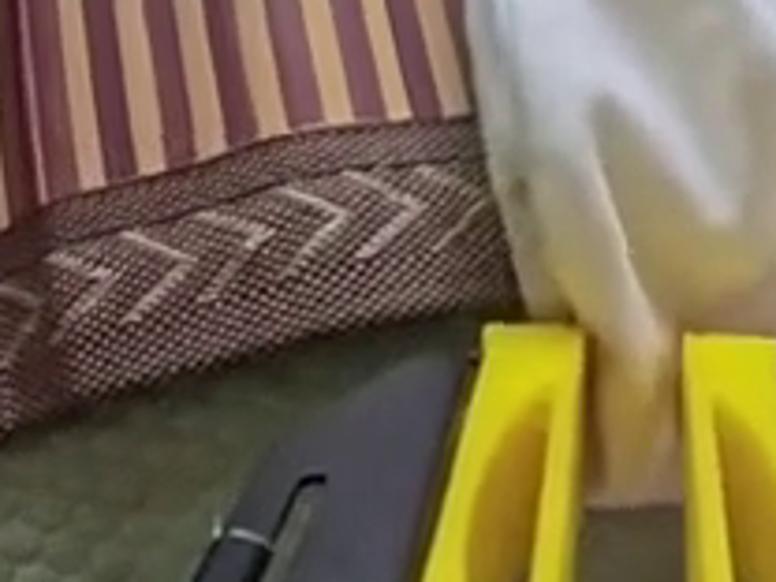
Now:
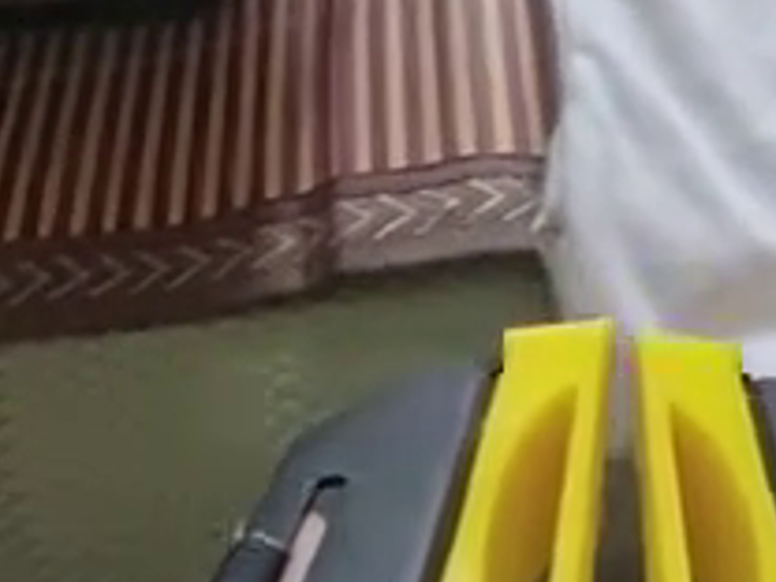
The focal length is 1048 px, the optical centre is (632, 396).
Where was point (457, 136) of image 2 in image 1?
[250, 100]
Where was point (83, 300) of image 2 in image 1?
out of view
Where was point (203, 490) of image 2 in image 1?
out of view
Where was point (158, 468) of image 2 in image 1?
out of view
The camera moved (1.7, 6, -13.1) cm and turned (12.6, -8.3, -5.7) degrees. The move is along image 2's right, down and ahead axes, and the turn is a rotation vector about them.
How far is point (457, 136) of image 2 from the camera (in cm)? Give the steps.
Same point in image 1: (250, 100)
Lens distortion: too large to triangulate
Depth ≈ 30.6 cm
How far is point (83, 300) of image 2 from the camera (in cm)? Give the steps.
Same point in image 1: out of view, so can't triangulate
Depth ≈ 29.0 cm
